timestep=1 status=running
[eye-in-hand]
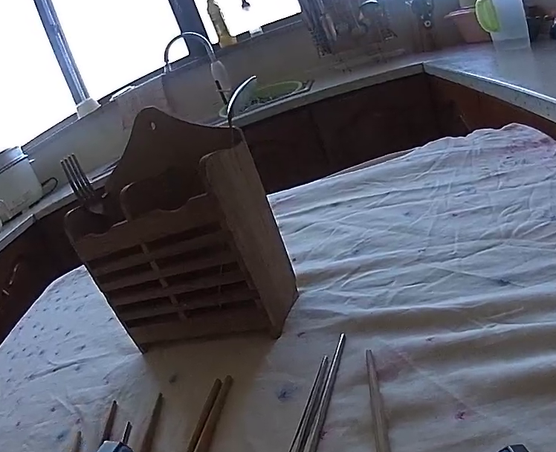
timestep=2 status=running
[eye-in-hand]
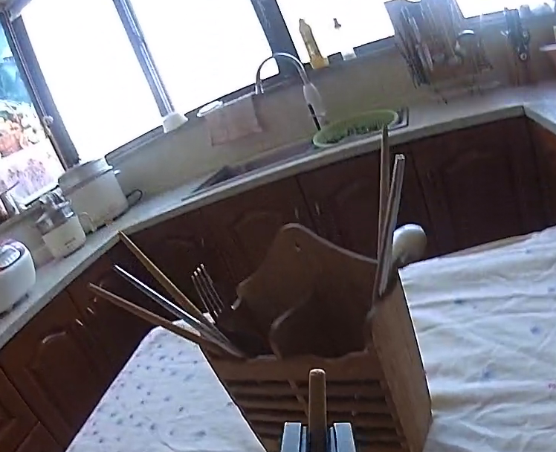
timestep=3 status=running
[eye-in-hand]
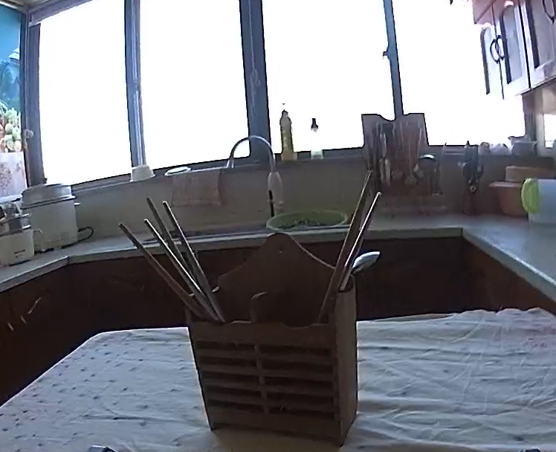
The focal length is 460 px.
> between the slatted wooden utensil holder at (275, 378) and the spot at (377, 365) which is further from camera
The spot at (377, 365)
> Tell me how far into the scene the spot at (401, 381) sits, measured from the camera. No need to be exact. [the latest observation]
0.5 m
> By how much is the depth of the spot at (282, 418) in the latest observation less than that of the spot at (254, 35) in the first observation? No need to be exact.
1.4 m
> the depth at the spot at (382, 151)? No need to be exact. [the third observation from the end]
1.4 m
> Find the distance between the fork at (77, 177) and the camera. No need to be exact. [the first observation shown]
0.4 m
